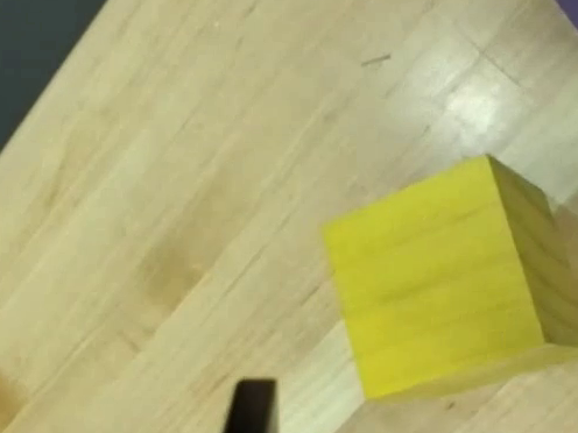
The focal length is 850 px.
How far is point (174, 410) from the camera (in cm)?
32.6
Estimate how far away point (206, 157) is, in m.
0.327
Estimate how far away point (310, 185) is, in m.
0.302
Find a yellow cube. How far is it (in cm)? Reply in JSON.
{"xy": [457, 286], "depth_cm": 21.5}
